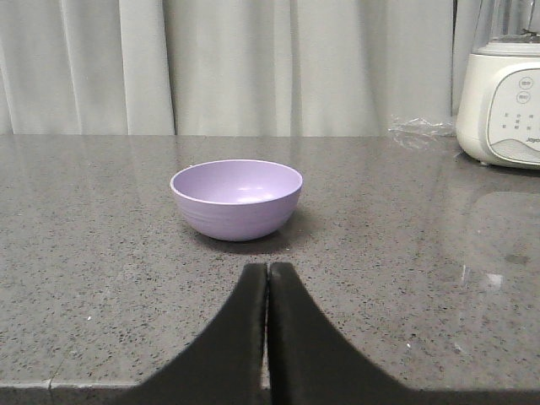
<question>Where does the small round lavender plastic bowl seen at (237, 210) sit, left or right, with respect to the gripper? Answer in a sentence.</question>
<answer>Relative to the end effector, the small round lavender plastic bowl seen at (237, 210) falls on the left.</answer>
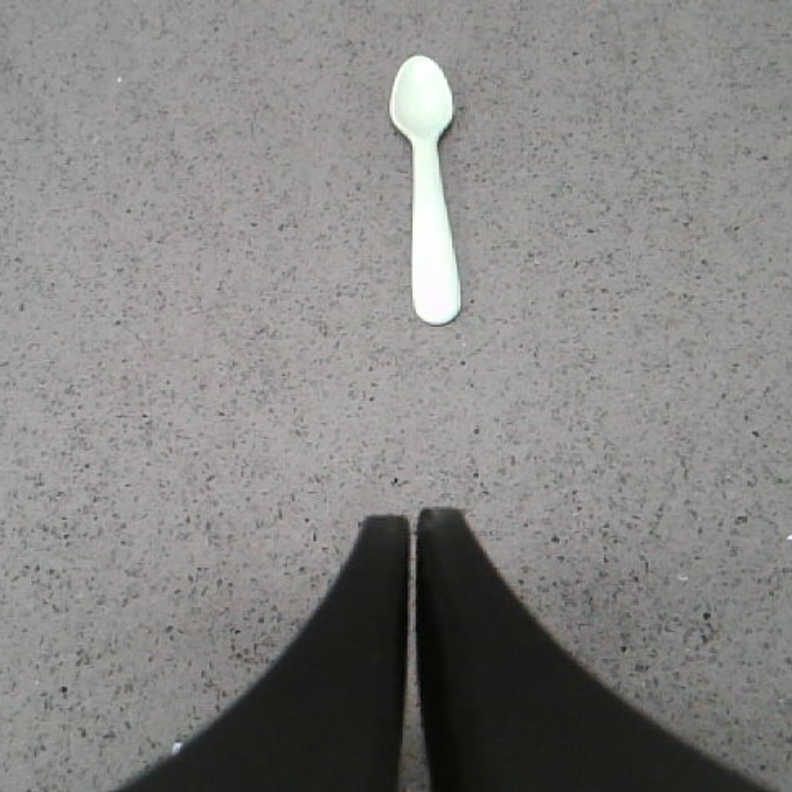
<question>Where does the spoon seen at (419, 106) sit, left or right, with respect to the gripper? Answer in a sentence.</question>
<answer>Relative to the end effector, the spoon seen at (419, 106) falls on the right.</answer>
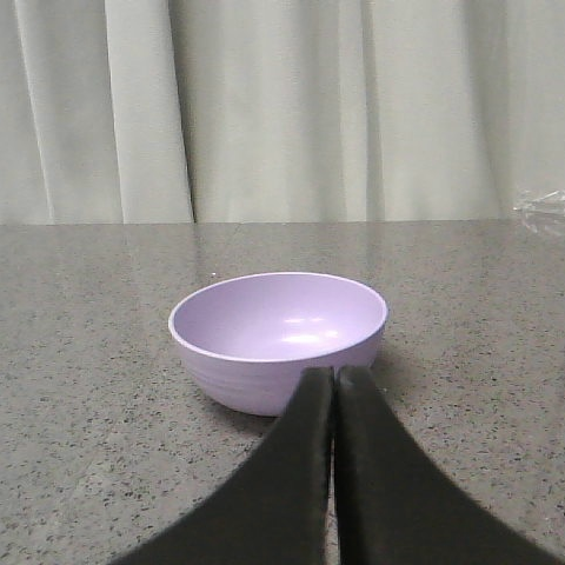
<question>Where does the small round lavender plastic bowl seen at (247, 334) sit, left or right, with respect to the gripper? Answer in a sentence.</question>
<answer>Relative to the end effector, the small round lavender plastic bowl seen at (247, 334) falls on the left.</answer>
